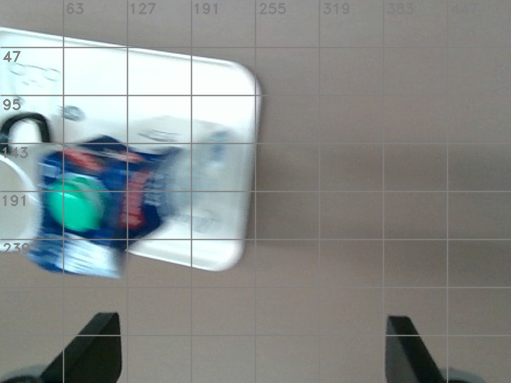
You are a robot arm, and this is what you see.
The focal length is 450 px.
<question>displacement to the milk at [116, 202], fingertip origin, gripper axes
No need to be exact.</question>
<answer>Move 4 inches to the left, 1 inch up and 5 inches forward.</answer>
